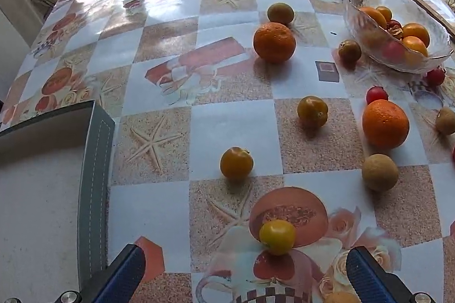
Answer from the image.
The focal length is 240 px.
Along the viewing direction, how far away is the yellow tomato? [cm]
13.7

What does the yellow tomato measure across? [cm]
2.2

